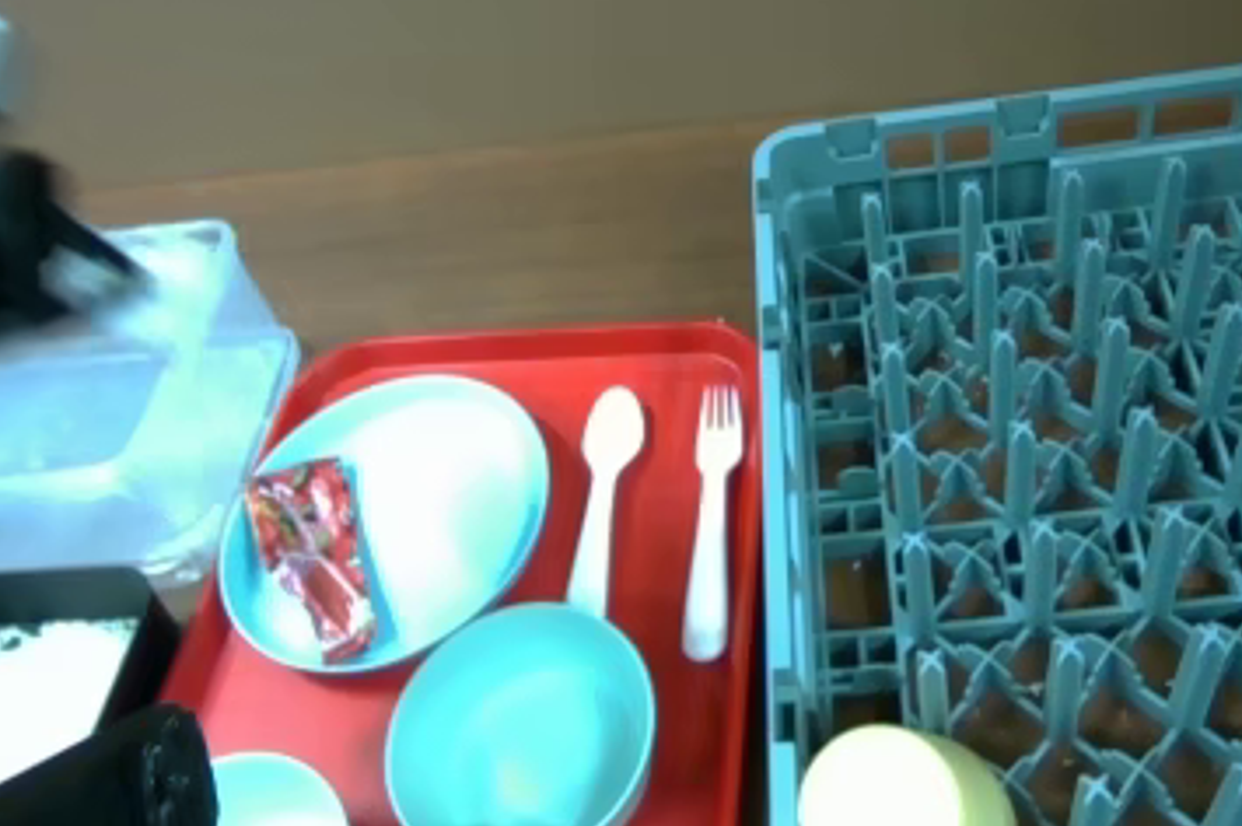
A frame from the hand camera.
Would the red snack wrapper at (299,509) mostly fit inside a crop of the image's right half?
No
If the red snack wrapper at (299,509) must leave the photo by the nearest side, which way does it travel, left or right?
Left
